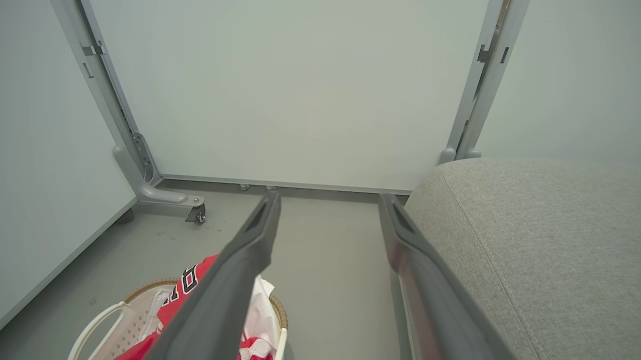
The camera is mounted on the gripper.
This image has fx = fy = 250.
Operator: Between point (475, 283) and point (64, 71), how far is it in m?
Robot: 0.862
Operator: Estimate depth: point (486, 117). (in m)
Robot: 0.637
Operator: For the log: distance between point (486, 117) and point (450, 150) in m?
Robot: 0.120
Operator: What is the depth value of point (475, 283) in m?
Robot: 0.263
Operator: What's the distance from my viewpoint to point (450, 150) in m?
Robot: 0.688
